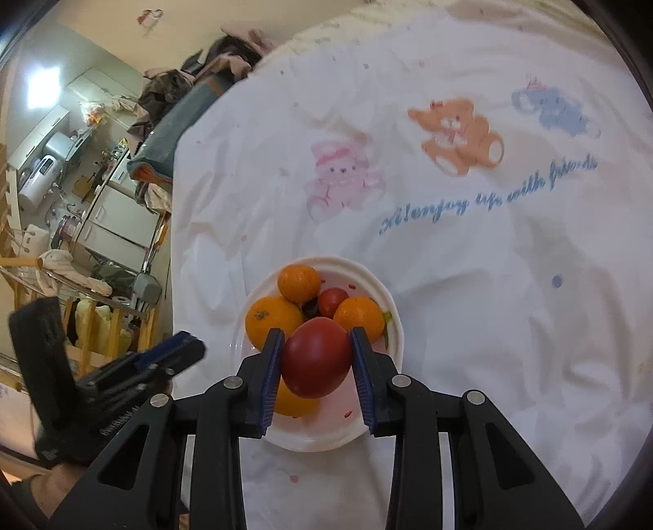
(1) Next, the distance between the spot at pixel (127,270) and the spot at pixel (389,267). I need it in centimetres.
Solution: about 245.3 cm
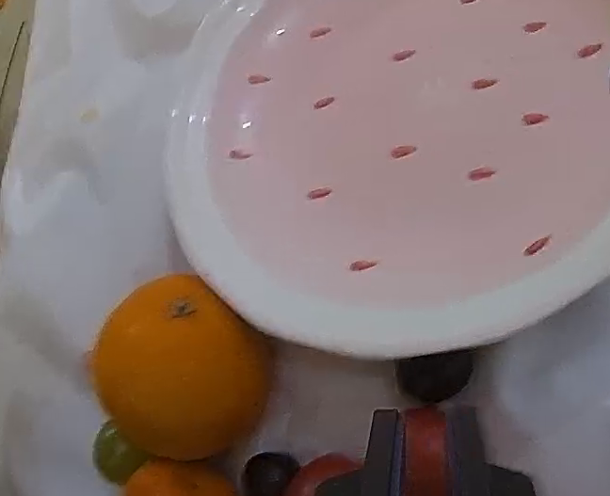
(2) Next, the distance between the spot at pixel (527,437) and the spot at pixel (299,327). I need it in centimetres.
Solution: about 7.4 cm
